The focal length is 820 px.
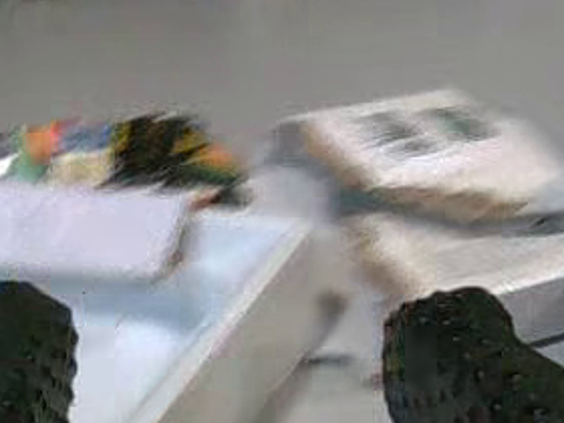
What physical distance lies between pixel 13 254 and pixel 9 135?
8.8cm

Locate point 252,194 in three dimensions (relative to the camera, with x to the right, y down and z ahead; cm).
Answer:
(-1.1, -0.5, 27.1)

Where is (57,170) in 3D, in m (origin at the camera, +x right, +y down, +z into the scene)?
(-0.079, -0.014, 0.276)

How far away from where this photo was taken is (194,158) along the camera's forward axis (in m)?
0.28

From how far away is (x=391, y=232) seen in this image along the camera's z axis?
0.692ft

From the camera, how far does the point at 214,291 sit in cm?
20.7

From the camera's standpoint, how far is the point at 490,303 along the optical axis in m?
0.10

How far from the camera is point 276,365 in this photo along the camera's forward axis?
19.1cm

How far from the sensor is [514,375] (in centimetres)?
7.8

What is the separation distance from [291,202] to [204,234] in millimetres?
63

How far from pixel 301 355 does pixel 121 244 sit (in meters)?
0.05

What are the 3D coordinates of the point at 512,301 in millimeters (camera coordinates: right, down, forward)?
(52, 21, 192)

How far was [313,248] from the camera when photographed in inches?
8.11

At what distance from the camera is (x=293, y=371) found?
20.0 cm

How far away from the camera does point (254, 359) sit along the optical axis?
0.586ft

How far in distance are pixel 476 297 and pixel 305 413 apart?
0.324 ft

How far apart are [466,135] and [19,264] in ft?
0.44
